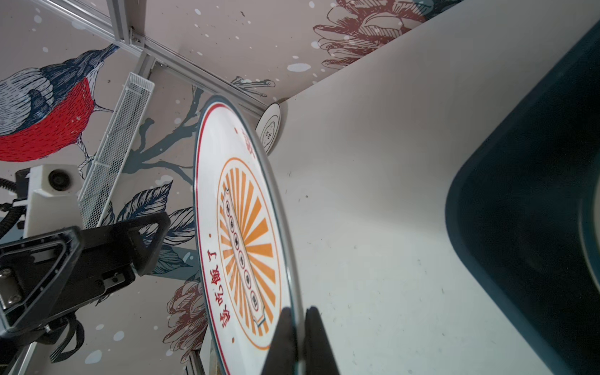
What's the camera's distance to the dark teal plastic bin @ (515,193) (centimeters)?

In camera coordinates, the dark teal plastic bin @ (515,193) has a depth of 18.6 centimeters.

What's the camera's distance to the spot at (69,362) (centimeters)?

In camera coordinates, the spot at (69,362) has a depth of 59.0 centimeters.

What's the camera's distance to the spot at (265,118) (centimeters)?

In camera coordinates, the spot at (265,118) has a depth of 73.7 centimeters.

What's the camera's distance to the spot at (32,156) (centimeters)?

In camera coordinates, the spot at (32,156) has a depth of 54.3 centimeters.

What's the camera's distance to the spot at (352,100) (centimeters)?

In camera coordinates, the spot at (352,100) has a depth of 43.0 centimeters.

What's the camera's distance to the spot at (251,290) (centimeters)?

In camera coordinates, the spot at (251,290) has a depth of 14.8 centimeters.

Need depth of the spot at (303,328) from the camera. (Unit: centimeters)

The image puts the spot at (303,328) at a depth of 8.0 centimeters.

